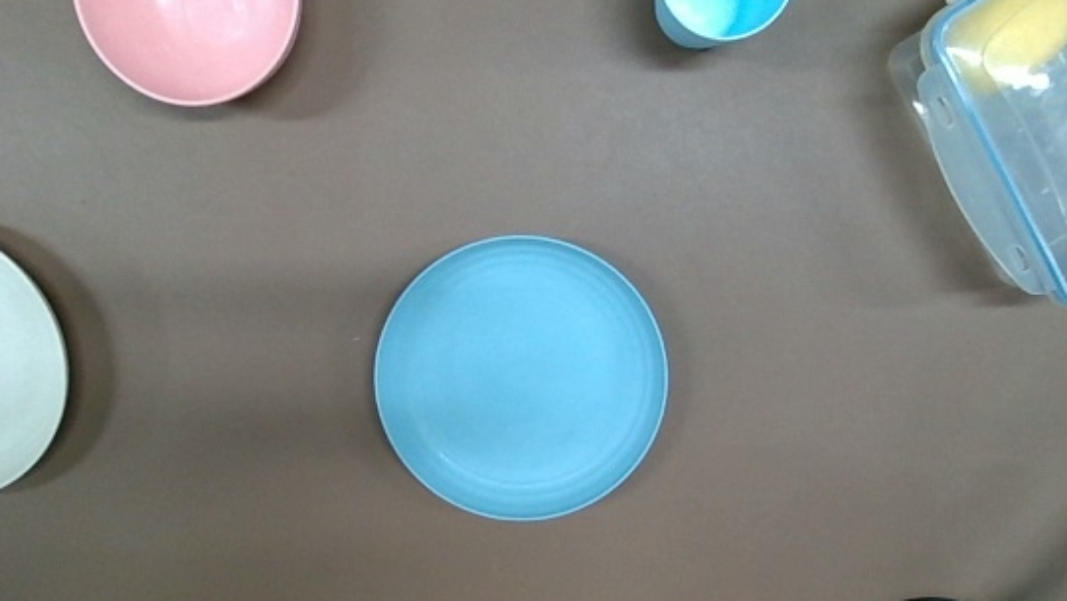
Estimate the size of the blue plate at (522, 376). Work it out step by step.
True size ≈ 20.2 cm
Opposite edges: (419, 276), (623, 480)
Apparent size = √((623 - 419)² + (480 - 276)²) = 288 px
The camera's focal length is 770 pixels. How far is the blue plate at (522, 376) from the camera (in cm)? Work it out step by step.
Distance = focal length · true size / apparent size = 770 · 20.2 / 288 = 54.0 cm
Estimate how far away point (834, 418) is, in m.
0.546
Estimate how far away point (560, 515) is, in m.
0.545
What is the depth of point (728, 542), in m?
0.563
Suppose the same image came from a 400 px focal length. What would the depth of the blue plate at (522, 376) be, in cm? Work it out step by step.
Distance = focal length · true size / apparent size = 400 · 20.2 / 288 = 28.1 cm
